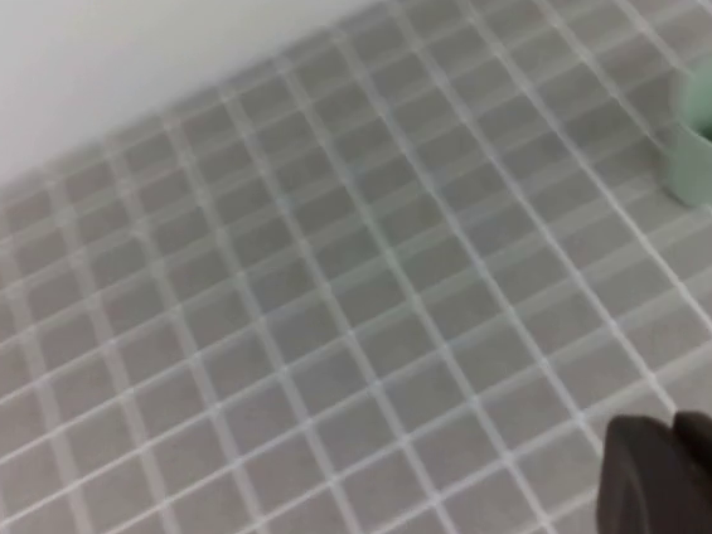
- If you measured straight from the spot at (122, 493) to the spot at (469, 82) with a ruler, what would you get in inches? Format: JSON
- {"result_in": 15.2}
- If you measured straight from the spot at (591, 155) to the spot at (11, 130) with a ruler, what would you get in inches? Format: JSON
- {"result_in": 16.7}
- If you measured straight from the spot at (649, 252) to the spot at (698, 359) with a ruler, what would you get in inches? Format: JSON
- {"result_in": 3.1}
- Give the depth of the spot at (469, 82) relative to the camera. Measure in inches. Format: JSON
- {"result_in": 23.4}
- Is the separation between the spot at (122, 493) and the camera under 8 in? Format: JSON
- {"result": false}
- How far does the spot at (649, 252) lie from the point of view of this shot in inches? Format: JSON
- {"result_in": 20.1}
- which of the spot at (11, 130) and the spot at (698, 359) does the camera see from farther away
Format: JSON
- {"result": "spot at (11, 130)"}
